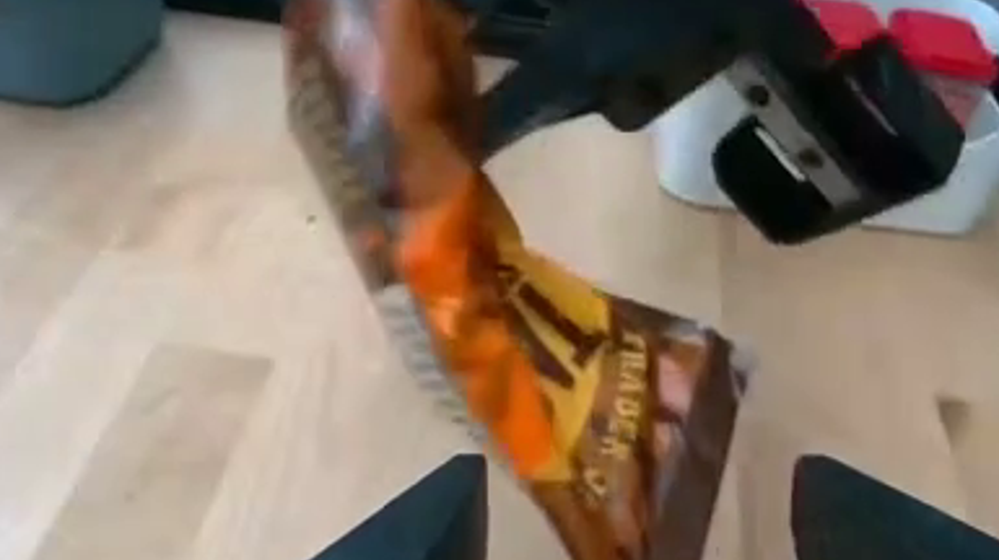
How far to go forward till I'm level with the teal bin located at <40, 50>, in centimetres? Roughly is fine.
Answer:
about 35cm
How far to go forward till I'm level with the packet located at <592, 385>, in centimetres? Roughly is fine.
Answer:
about 4cm
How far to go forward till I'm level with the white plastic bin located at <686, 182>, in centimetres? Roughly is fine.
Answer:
about 35cm
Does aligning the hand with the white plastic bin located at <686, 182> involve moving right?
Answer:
yes
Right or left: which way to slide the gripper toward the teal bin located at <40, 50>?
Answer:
left
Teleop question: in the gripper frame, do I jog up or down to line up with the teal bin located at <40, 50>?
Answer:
up
